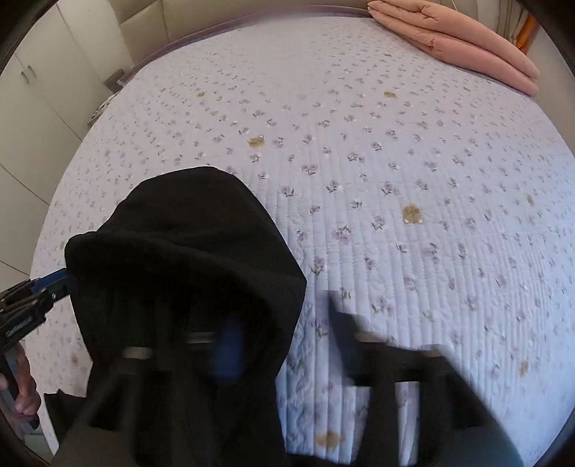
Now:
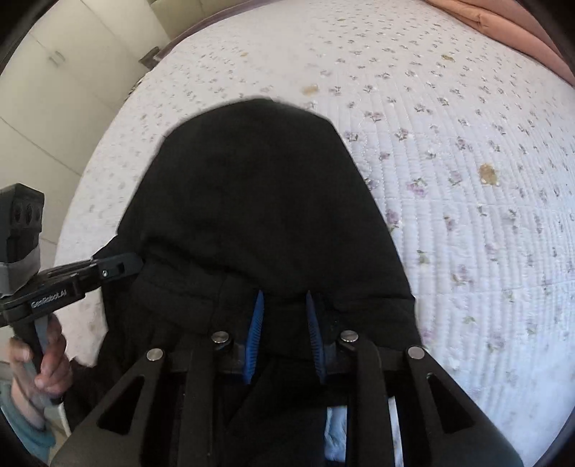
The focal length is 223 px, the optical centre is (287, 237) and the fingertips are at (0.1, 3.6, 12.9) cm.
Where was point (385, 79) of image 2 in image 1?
[325, 127]
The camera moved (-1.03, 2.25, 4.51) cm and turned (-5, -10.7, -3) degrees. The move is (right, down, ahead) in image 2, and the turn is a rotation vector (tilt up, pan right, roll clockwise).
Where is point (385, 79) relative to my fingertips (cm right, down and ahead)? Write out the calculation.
In image 1: (325, 127)
Lens distortion: too large to triangulate
Depth by eye ≈ 19.2 cm
Right of the camera ≈ 11.5 cm
Down from the camera ≈ -18.4 cm
Offset = (right, down, depth) - fingertips = (11.5, -18.4, 19.2) - (0.1, 3.6, 12.9) = (11.4, -22.0, 6.3) cm
Would closing now pinch that exact spot? no
